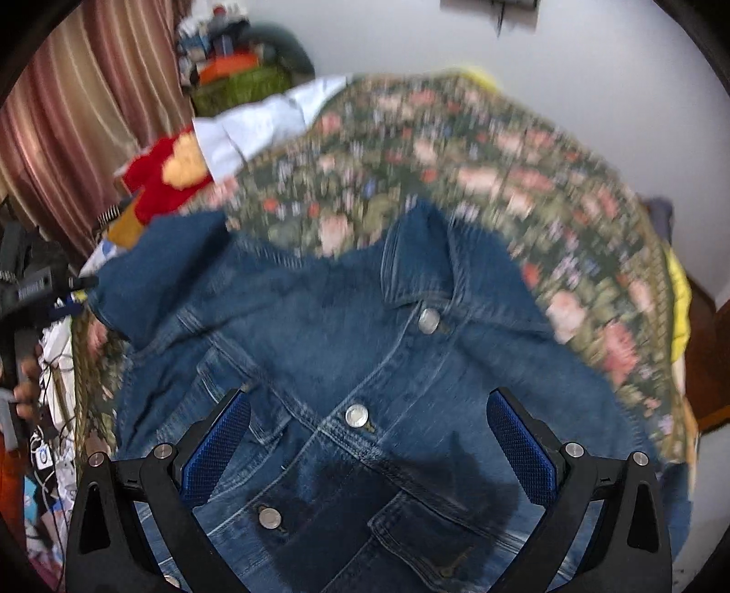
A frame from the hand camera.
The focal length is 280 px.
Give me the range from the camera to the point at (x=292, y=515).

5.8 inches, roughly.

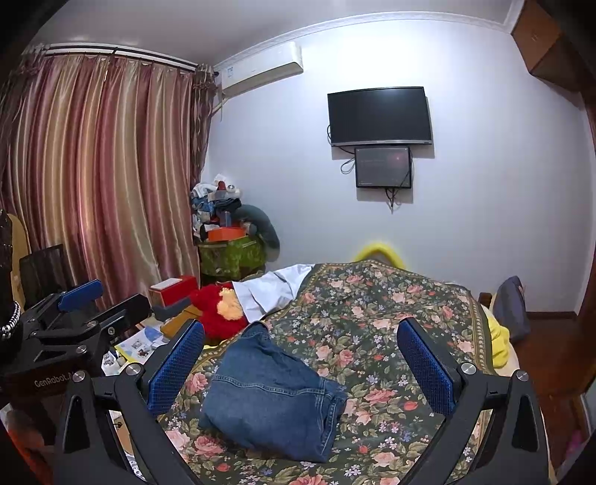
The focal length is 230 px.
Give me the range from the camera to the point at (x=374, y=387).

16.8 inches, roughly.

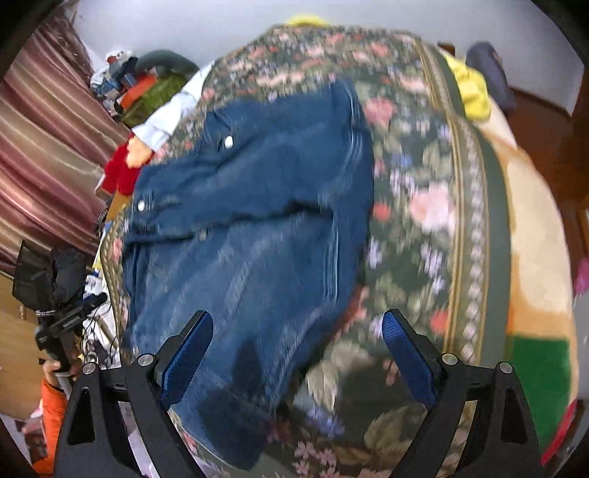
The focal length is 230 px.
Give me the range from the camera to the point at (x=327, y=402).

4.8 inches, roughly.

